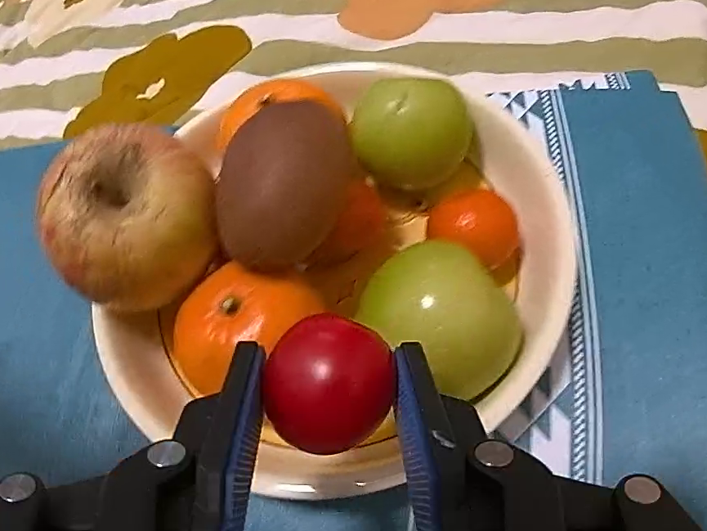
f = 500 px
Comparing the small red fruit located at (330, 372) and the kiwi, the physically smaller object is the small red fruit.
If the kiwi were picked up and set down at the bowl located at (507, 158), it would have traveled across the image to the right.
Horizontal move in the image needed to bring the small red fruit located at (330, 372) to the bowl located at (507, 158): right.
